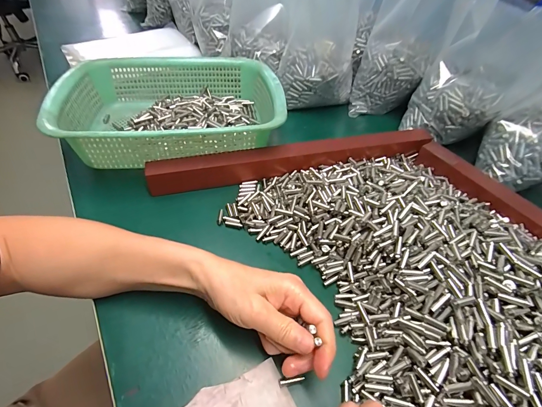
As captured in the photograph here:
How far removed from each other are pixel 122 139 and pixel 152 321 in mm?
207

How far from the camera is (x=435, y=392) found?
0.726ft

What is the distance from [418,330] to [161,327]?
0.738 ft

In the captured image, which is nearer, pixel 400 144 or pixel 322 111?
pixel 400 144

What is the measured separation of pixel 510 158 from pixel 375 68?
0.788ft

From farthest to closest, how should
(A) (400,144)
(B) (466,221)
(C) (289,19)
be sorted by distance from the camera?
(C) (289,19)
(A) (400,144)
(B) (466,221)

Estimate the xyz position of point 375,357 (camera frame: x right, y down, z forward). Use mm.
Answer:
(88, 130, 251)

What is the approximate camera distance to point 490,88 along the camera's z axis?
0.414 m

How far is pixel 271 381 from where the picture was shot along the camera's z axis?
246 millimetres

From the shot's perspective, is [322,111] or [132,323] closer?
[132,323]

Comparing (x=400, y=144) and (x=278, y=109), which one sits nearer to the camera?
(x=278, y=109)

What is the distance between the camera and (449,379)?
8.63 inches

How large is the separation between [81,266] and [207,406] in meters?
0.160

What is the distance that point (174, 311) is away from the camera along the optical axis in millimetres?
282

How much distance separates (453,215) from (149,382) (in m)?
0.328

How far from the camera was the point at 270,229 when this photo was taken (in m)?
0.346

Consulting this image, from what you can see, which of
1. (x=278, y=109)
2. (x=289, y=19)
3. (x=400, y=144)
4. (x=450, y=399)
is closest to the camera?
(x=450, y=399)

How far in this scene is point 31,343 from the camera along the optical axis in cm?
41.5

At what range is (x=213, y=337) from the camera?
0.270 m

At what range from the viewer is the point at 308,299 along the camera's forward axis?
231mm

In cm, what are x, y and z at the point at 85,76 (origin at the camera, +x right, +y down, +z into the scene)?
(-27.9, -19.1, 43.8)

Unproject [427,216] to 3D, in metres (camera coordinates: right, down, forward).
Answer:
(0.162, 0.014, 0.307)

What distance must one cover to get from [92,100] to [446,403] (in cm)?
55.4
